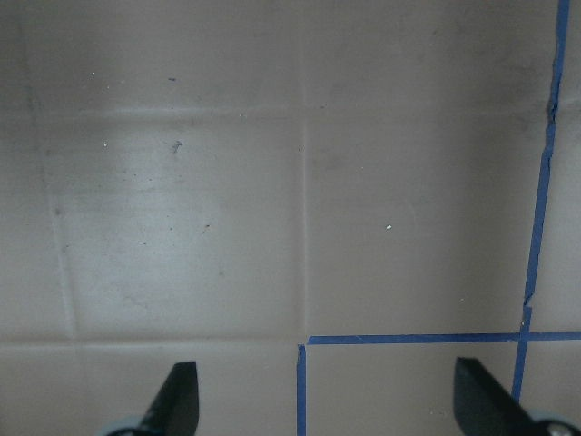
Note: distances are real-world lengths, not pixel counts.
Straight-line distance, the point at (x=67, y=176) to the point at (x=462, y=238): 388mm.
Seen from the camera, the point at (x=344, y=414) lies at a depth of 466mm.
Seen from the camera, the point at (x=67, y=176) lies at a depth of 401mm.
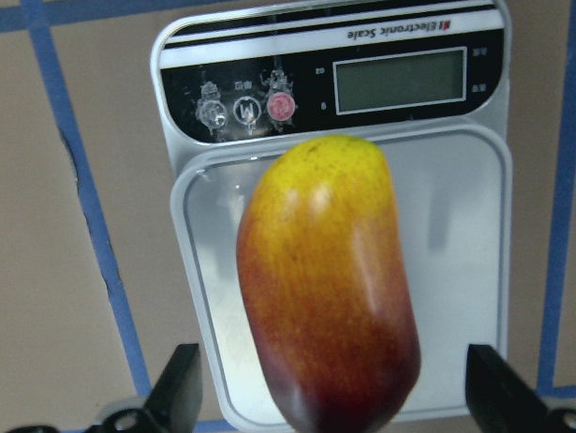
Straight-line distance, the point at (x=378, y=156) to the point at (x=125, y=97): 128mm.
Seen from the camera, the point at (x=125, y=97) lies at a depth of 206mm.
Seen from the camera, the point at (x=391, y=126) lies at a depth of 190mm.
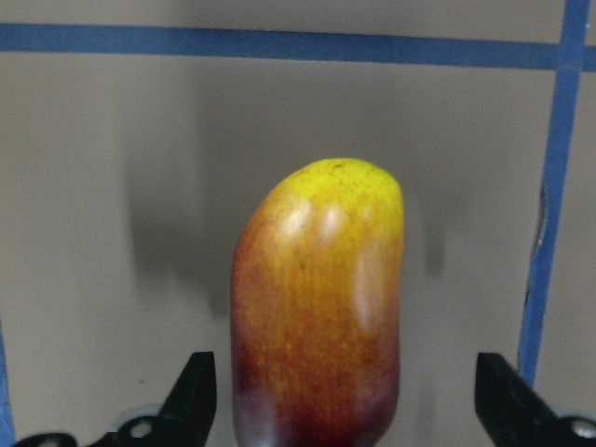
Straight-line distance, the point at (x=559, y=26) to the point at (x=404, y=152): 76mm.
Seen from the camera, the point at (x=541, y=127) lies at a depth of 180mm.
Seen from the camera, the point at (x=559, y=26) lies at a depth of 170mm.
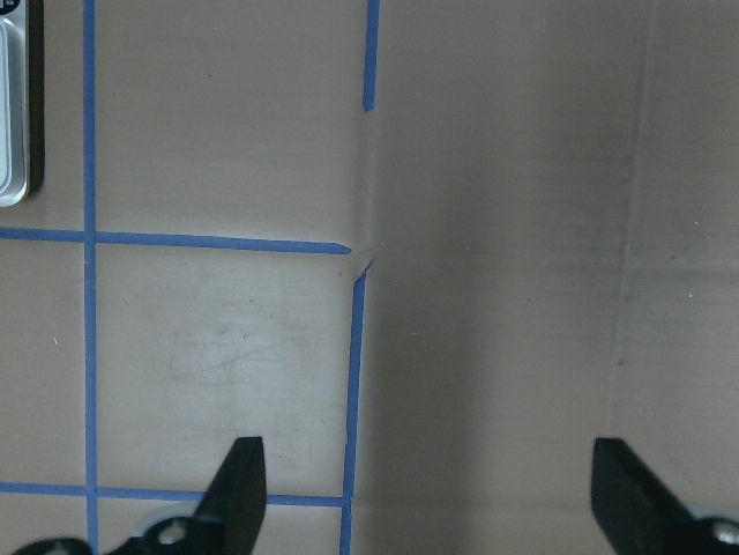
Straight-line distance, the point at (x=420, y=287) to the point at (x=320, y=199): 117mm.
Seen from the camera, the point at (x=676, y=81) lies at a depth of 461mm.
Seen from the camera, the point at (x=460, y=266) lies at a depth of 478mm.
